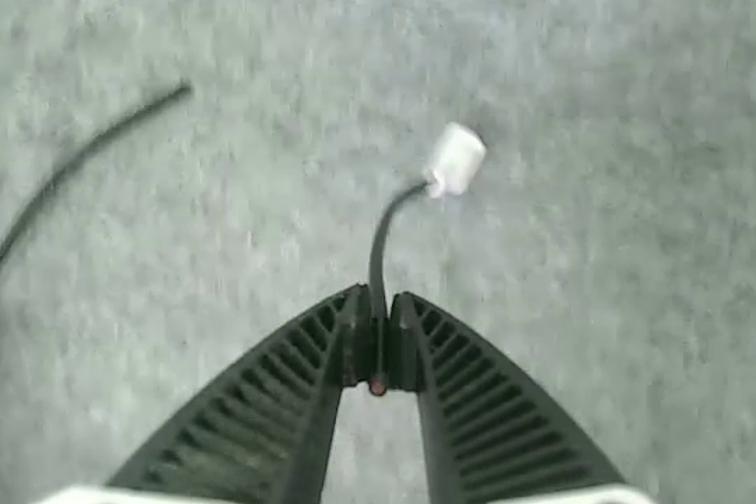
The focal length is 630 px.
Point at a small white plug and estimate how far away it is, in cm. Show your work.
Position in the image: (459, 150)
Edge pixels: (437, 196), (470, 131)
Span in the image = sqrt((470 - 437)^2 + (196 - 131)^2) = 73 px
Physical span ≈ 3.2 cm
Distance = focal length * physical span / span in the image = 630 * 3.2 / 73 = 27.6 cm
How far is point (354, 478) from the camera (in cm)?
28.1
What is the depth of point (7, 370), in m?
0.28
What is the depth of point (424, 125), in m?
0.28
